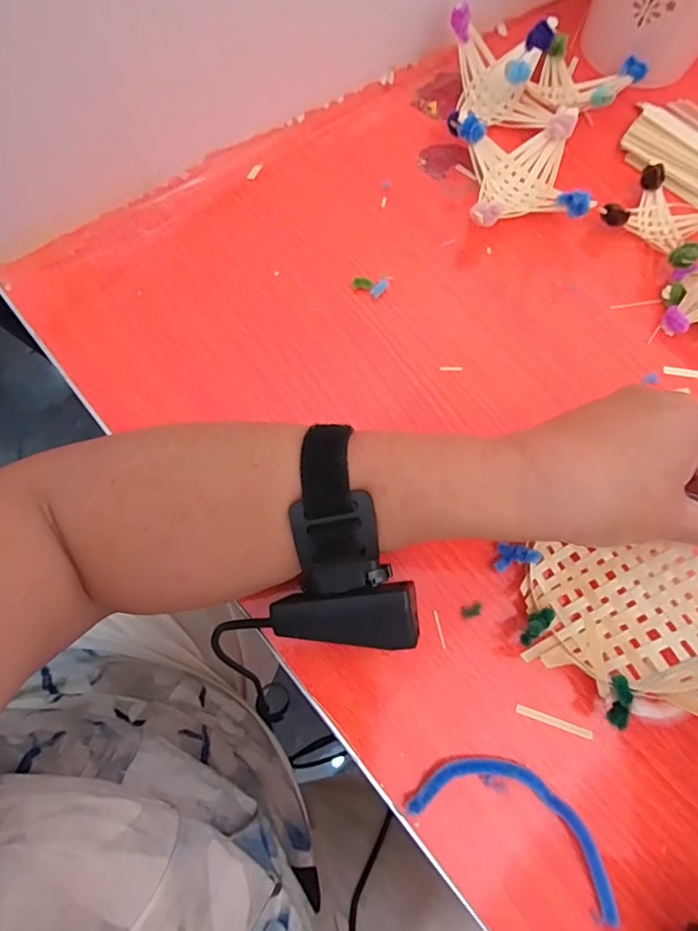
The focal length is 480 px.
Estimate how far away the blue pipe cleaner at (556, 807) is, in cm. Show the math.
Opposite edges: (407, 797), (619, 918)
Real span ≈ 12.1 cm
Span in the image = sqrt((619 - 407)^2 + (918 - 797)^2) = 244 px
Depth = focal length * real span / span in the image = 480 * 12.1 / 244 = 23.8 cm
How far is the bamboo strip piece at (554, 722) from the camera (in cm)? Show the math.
Opposite edges: (515, 707), (593, 737)
Real span ≈ 4.4 cm
Span in the image = sqrt((593 - 515)^2 + (737 - 707)^2) = 84 px
Depth = focal length * real span / span in the image = 480 * 4.4 / 84 = 25.1 cm
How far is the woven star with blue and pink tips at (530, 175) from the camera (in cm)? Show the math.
Opposite edges: (448, 123), (577, 123)
Real span ≈ 9.1 cm
Span in the image = 577 - 448 = 129 px
Depth = focal length * real span / span in the image = 480 * 9.1 / 129 = 33.9 cm
